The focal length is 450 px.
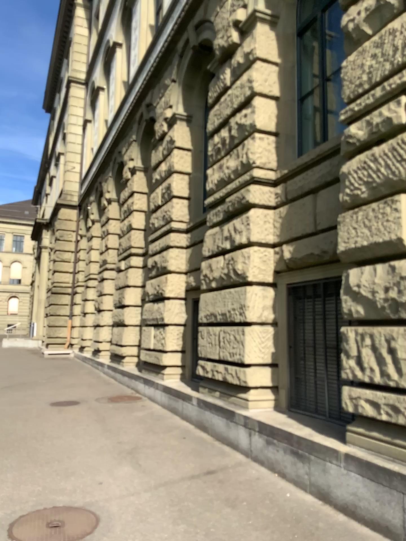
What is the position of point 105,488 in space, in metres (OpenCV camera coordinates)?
(-0.86, 2.00, 3.97)

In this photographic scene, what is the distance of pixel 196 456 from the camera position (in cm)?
472

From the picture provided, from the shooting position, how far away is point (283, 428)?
4324mm

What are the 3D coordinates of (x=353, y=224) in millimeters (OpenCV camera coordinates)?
(1298, -350, 3828)

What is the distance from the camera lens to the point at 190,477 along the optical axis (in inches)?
166

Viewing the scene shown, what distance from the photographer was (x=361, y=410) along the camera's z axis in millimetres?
3643

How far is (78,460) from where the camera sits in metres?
4.56

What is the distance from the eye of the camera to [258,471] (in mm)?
4445

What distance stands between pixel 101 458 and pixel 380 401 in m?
2.85

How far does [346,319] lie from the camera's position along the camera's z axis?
390cm

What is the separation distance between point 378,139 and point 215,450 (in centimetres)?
358

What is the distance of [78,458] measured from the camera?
181 inches

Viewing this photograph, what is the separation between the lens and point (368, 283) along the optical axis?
12.0 feet

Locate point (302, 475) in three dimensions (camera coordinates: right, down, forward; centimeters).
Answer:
(91, 191, 403)
